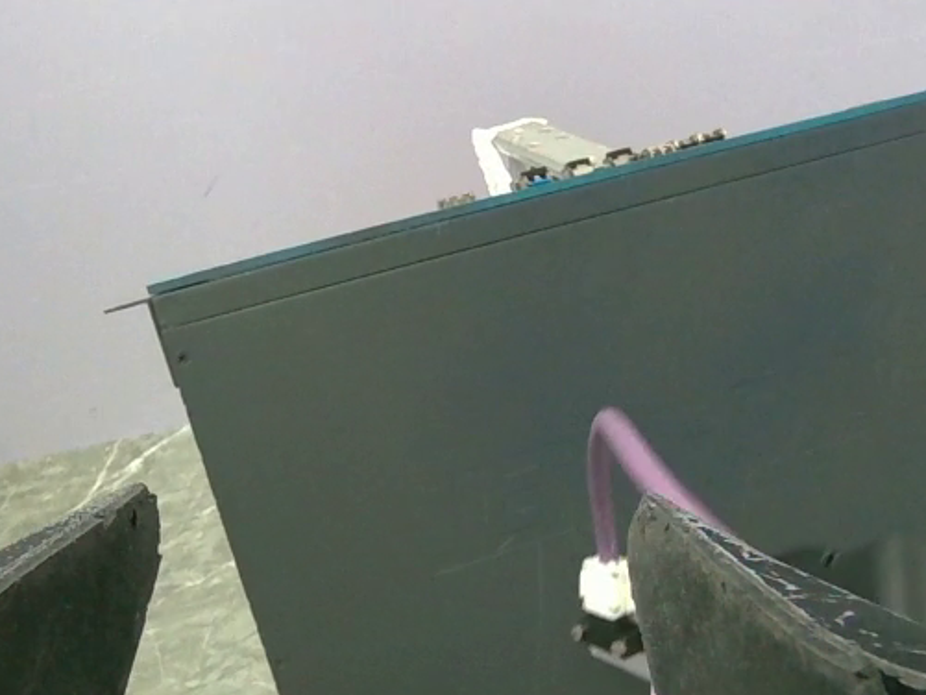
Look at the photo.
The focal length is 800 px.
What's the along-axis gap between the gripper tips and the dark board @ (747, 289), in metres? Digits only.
0.225

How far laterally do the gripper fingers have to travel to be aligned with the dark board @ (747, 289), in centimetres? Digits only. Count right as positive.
16.8

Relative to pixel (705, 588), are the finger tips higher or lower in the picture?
higher

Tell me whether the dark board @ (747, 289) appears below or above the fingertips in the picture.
above

